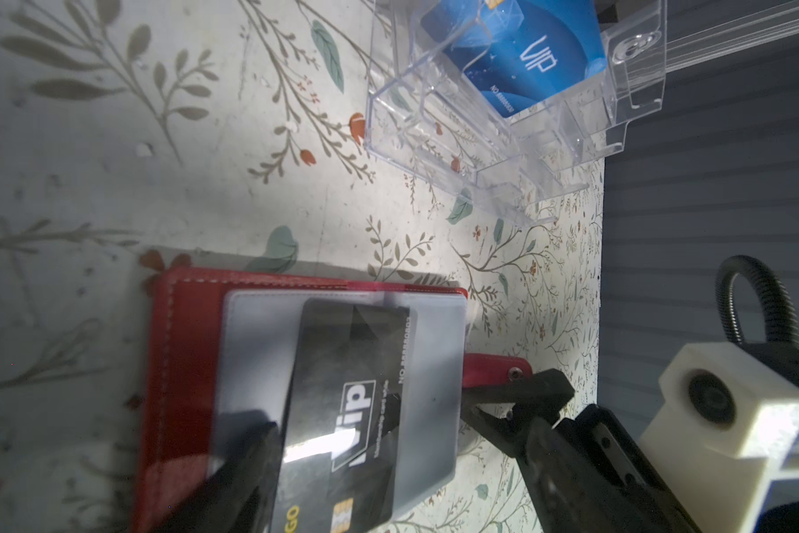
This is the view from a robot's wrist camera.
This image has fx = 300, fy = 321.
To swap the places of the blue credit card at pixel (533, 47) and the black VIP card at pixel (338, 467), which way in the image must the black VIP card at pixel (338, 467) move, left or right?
Right.
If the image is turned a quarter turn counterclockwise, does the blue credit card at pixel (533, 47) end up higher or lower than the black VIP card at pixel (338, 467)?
Higher.
